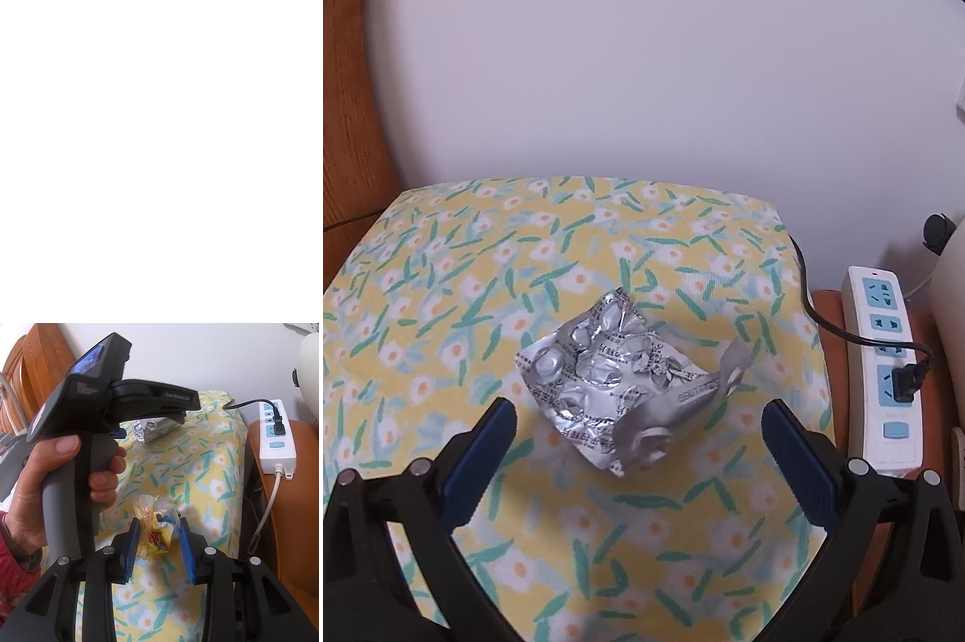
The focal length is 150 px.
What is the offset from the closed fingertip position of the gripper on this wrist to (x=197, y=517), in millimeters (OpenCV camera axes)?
(34, -7, 2)

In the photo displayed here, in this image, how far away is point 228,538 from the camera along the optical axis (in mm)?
116

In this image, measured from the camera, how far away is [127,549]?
7.9cm

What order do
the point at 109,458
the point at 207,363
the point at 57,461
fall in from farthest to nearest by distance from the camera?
the point at 207,363
the point at 109,458
the point at 57,461

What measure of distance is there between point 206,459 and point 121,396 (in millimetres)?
123

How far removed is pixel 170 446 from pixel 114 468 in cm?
11.7

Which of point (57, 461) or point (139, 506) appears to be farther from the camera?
point (139, 506)

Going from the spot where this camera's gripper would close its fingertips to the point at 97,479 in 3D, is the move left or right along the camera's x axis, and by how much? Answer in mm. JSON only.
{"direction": "left", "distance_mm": 45}

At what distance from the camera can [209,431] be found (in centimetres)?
20.9

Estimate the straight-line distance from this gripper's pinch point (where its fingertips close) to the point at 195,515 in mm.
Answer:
34

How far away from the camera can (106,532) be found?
0.155m

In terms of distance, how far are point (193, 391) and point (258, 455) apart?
0.189 meters

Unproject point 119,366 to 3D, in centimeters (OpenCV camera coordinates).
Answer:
(-3.0, -9.0, 8.9)

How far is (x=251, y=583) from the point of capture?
0.162 feet

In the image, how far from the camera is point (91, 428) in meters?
0.097

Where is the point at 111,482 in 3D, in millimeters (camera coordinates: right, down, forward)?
(-37, 0, 114)

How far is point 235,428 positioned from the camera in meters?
0.210

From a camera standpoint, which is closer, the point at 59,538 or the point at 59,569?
the point at 59,569

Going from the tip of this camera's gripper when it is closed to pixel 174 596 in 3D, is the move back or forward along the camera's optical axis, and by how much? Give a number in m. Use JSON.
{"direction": "back", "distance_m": 0.036}

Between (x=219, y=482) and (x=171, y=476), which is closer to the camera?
(x=219, y=482)

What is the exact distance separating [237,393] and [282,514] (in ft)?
1.099

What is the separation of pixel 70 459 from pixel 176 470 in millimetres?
123

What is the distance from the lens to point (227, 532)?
0.118 meters

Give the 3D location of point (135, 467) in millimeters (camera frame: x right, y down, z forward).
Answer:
(-34, -22, 214)

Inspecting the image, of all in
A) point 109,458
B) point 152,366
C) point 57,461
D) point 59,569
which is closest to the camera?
point 59,569

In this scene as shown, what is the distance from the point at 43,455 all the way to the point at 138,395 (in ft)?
0.239

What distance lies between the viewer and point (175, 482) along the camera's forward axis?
0.551 ft
